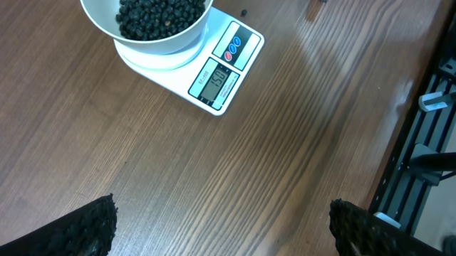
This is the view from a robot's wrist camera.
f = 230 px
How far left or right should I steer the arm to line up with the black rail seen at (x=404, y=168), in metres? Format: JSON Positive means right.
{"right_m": 0.264}
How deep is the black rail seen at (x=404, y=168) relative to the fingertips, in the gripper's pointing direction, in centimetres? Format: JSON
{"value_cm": 21.2}
